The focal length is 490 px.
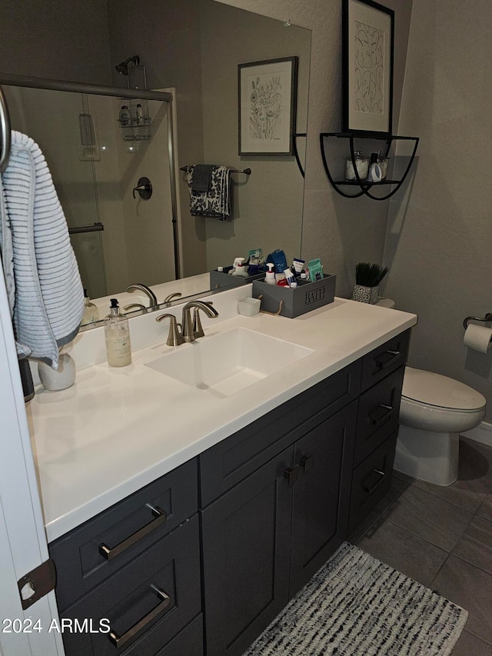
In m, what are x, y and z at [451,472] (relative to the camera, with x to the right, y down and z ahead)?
(0.97, 0.68, 2.32)

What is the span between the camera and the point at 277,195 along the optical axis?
6.32ft

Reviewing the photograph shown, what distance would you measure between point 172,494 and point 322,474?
2.25ft

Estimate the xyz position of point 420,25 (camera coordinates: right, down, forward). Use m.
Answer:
(0.84, -1.46, 2.39)

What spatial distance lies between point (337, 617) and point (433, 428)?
90cm

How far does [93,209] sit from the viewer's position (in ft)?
4.29

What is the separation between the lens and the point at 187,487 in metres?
1.07

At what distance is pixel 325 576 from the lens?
5.91 feet

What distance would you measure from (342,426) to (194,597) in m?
0.70

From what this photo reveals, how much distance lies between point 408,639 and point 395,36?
8.20 ft

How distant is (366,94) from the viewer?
2162 millimetres

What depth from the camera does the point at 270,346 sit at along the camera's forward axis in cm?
164

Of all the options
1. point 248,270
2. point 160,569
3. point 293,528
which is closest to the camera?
point 160,569

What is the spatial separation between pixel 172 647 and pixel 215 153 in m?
1.41

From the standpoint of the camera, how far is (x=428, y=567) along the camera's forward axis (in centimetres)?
186

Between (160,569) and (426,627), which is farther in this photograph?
(426,627)

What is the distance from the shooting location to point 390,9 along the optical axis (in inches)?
86.8

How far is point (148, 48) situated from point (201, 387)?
0.98m

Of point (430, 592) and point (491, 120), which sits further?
point (491, 120)

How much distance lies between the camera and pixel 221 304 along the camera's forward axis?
1794 millimetres

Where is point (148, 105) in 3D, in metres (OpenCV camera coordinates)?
(-0.27, -0.62, 1.38)

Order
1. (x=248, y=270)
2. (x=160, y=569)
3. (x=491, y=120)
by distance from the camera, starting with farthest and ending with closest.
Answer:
(x=491, y=120) > (x=248, y=270) > (x=160, y=569)
